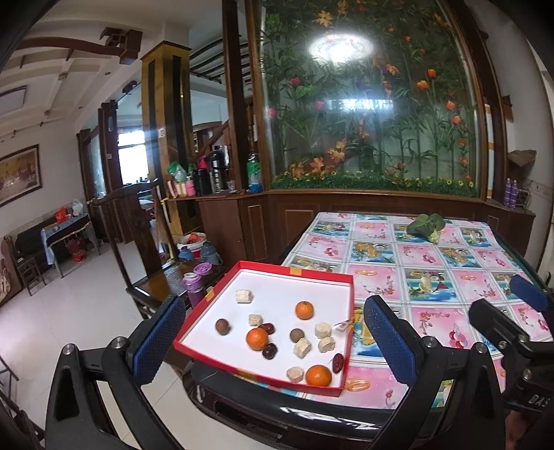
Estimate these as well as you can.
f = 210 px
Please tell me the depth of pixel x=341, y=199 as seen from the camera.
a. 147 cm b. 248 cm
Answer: a
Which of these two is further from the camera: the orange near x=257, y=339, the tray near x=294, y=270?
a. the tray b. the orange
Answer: a
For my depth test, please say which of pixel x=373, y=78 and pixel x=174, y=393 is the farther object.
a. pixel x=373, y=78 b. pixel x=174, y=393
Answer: a
